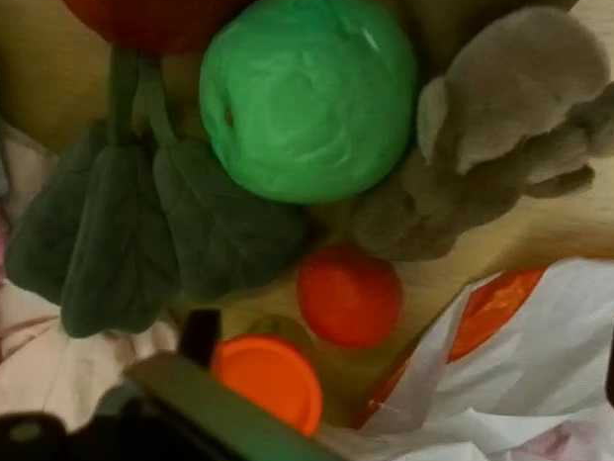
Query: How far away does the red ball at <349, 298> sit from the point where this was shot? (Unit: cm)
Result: 29.8 centimeters
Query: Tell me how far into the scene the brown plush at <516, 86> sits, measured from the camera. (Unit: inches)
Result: 9.2 inches
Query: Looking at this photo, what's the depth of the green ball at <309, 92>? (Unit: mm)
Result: 239 millimeters
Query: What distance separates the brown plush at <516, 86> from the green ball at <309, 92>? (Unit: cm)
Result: 6.6 centimeters
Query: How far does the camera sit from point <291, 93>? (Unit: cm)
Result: 24.0 centimeters
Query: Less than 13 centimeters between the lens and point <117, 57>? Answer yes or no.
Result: no
